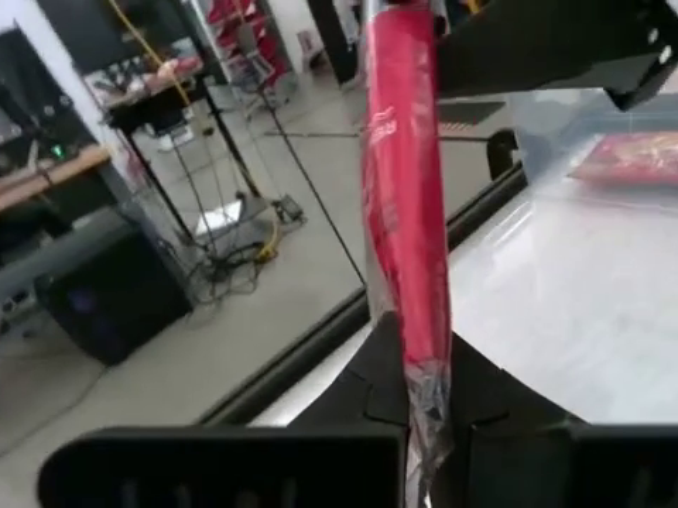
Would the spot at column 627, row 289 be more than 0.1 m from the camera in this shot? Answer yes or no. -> Yes.
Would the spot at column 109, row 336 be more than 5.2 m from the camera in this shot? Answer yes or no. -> No.
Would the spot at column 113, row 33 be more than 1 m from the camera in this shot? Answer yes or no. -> Yes.
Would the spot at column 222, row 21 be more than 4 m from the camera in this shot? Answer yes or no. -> Yes.
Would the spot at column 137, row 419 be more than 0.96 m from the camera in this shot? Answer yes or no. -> Yes.
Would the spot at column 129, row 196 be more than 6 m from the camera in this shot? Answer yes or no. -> No.
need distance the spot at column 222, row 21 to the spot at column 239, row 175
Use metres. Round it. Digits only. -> 3.1
